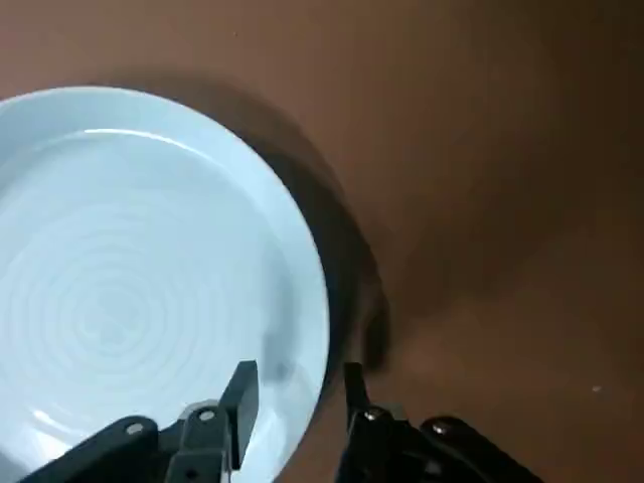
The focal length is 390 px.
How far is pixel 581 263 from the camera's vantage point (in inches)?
6.71

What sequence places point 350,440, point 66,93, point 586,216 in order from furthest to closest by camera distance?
1. point 586,216
2. point 66,93
3. point 350,440

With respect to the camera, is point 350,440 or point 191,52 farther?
point 191,52

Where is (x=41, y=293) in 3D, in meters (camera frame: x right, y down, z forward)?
(-0.119, 0.021, 0.164)

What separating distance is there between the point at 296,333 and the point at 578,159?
0.14m

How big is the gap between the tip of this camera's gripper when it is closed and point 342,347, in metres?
0.02

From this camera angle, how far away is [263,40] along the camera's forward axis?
0.554 ft

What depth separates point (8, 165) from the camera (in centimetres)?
16.1

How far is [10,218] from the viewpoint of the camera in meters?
0.16

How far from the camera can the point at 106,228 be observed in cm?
16.5

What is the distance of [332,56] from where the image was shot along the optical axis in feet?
0.56

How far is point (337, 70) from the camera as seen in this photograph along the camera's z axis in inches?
6.67

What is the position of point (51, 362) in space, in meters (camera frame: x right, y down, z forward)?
(-0.115, 0.051, 0.163)

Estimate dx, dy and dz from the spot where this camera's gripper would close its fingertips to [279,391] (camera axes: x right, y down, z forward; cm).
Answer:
(-0.9, 0.5, 0.0)

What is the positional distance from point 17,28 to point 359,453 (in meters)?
0.21

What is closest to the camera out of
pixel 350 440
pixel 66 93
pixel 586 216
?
pixel 350 440

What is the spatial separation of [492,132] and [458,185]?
28 mm

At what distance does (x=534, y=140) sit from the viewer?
6.73 inches

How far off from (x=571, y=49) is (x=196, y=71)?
0.544 ft

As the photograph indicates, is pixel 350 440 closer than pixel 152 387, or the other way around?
pixel 350 440

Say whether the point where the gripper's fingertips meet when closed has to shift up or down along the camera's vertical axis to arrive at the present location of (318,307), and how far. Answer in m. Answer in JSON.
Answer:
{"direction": "up", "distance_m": 0.030}

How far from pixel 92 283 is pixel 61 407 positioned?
5.4 centimetres

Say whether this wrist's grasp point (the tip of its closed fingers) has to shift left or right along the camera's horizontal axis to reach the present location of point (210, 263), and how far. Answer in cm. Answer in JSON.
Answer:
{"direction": "left", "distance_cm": 3.9}

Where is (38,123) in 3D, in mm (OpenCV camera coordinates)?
(-115, -49, 157)

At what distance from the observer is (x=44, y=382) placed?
16.3 cm

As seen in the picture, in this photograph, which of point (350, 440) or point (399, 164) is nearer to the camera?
point (350, 440)
